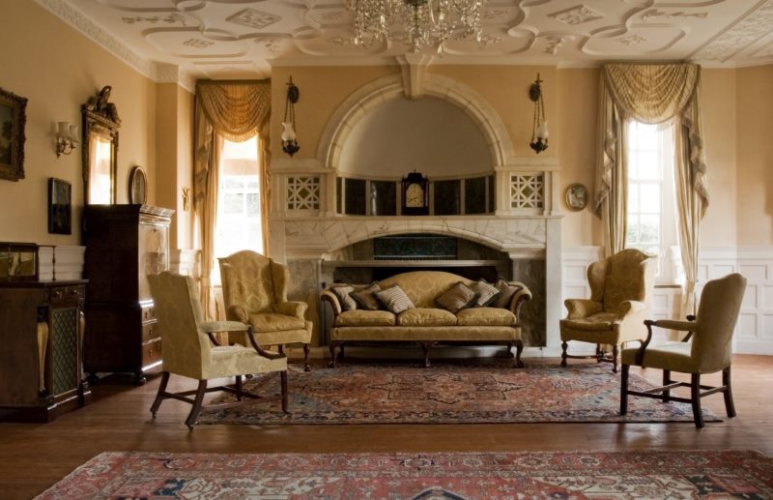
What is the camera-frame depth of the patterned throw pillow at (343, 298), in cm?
696.9
